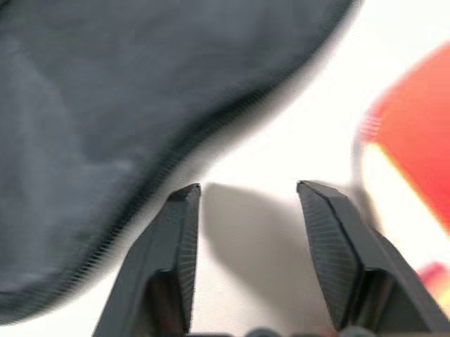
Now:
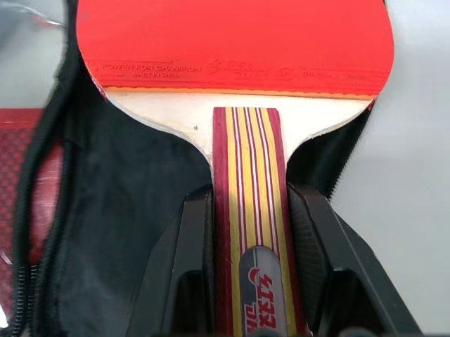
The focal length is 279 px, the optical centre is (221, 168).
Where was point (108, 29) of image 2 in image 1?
out of view
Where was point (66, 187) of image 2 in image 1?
out of view
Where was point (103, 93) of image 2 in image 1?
out of view
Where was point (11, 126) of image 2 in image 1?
out of view
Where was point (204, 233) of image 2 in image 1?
on the gripper
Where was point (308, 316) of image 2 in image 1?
on the gripper
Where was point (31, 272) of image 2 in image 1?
out of view
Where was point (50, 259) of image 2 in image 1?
out of view
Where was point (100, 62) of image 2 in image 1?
out of view
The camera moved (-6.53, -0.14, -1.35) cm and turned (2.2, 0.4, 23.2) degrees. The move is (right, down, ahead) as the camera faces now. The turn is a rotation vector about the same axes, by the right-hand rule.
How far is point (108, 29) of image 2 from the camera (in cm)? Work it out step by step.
Same point in image 1: out of view, so can't triangulate
Depth by eye ≈ 11.4 cm
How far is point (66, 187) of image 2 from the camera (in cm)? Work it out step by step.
Same point in image 1: out of view, so can't triangulate
Depth by eye ≈ 14.3 cm
